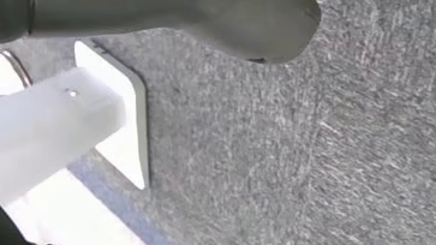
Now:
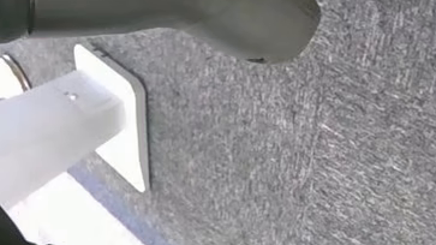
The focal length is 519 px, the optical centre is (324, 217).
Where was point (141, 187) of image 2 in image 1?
[140, 185]
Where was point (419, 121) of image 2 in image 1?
[418, 119]
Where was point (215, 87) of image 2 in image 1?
[215, 84]
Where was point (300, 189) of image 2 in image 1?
[299, 186]
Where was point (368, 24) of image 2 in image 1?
[367, 22]
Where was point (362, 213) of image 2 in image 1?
[360, 210]
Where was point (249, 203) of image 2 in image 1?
[248, 200]
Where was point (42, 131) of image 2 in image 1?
[42, 127]
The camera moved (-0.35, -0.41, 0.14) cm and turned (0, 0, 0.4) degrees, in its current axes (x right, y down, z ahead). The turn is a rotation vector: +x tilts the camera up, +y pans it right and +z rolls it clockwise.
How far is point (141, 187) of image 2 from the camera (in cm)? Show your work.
Same point in image 1: (140, 185)
Lens distortion: small
With the camera's turn undone = (140, 185) rotated by (0, 0, -0.4) degrees = (140, 186)
Shift in x = 140 - 141 = -1 px, too small to triangulate
Estimated depth ≈ 143.6 cm
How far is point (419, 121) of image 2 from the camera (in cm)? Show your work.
Same point in image 1: (418, 119)
Lens distortion: small
With the camera's turn undone = (418, 119) rotated by (0, 0, -0.4) degrees = (417, 118)
Shift in y = 118 - 121 = -3 px, too small to triangulate
Estimated depth ≈ 77.5 cm
